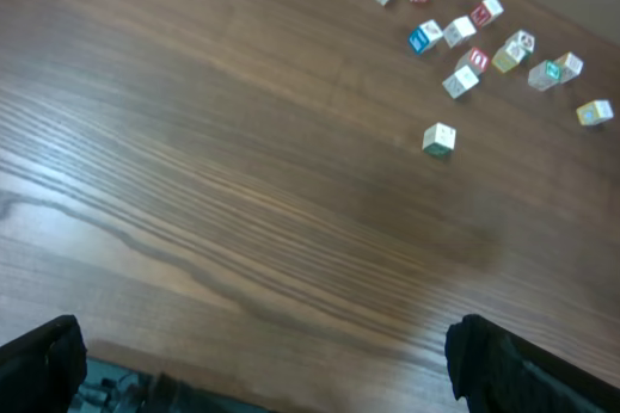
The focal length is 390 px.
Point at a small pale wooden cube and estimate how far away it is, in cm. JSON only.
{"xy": [440, 136], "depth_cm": 51.1}
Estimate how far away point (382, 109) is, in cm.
53.7
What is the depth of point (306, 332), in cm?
43.1
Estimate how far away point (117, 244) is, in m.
0.406
